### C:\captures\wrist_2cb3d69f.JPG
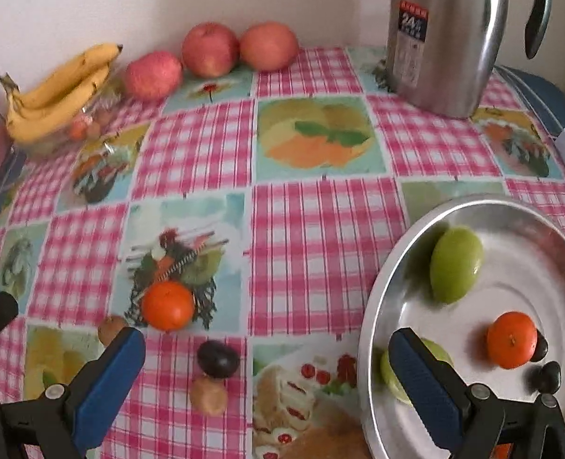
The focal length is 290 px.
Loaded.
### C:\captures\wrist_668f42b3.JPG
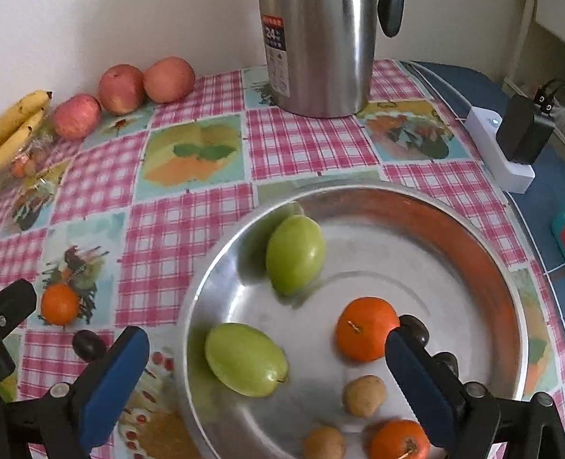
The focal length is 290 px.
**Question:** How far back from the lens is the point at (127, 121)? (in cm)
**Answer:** about 35.2 cm

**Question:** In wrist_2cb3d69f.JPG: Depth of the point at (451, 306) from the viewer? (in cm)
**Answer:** about 17.8 cm

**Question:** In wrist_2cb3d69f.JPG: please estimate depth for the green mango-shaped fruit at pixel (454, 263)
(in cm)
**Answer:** about 16.3 cm

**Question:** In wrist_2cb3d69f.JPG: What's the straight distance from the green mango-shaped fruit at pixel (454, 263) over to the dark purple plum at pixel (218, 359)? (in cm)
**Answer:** about 16.1 cm

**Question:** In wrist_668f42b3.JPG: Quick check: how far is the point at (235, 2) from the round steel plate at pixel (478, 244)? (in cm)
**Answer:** about 41.6 cm

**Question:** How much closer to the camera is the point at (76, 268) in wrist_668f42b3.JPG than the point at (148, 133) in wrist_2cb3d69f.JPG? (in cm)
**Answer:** 7.4 cm

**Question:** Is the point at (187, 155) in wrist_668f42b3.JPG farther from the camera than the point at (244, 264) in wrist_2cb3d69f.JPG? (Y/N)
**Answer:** Y

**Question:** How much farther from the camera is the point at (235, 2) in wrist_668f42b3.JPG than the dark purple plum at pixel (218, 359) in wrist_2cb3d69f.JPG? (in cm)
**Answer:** 15.5 cm

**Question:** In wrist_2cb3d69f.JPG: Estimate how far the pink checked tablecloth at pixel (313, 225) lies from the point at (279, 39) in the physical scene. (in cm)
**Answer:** about 23.6 cm

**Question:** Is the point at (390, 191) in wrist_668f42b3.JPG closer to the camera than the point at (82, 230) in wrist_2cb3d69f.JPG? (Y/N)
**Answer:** Y

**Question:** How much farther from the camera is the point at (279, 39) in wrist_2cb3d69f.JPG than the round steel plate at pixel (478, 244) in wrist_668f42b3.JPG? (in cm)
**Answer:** 11.3 cm

